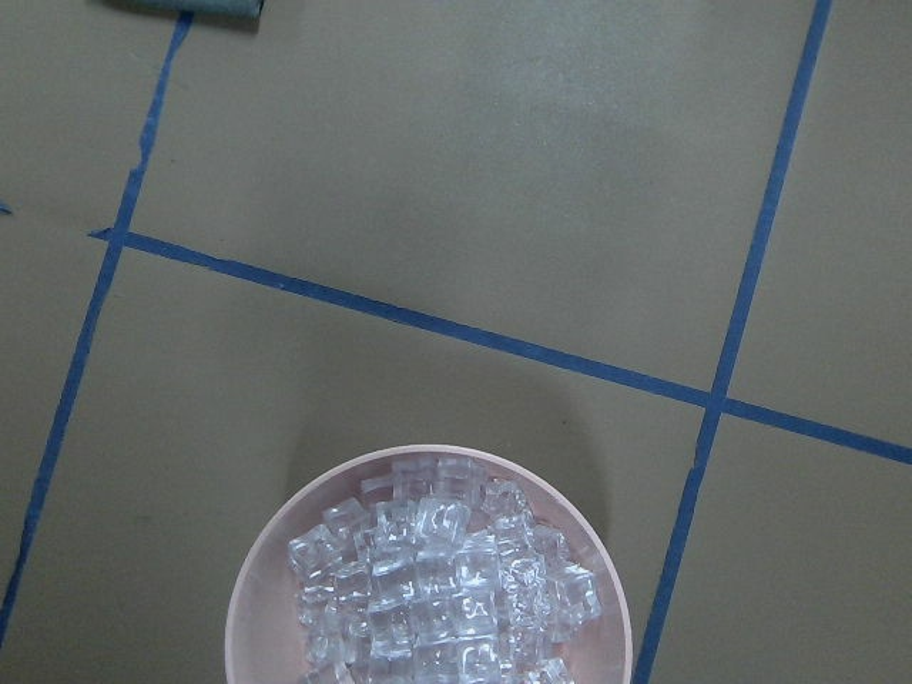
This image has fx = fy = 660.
Should a rope on the pink bowl @ 264,647 be pulled leftwards to centre it in the frame? no
Would a gripper starting at the left edge of the image have less or more risk of hitting the pink bowl @ 264,647 than one at the right edge? more
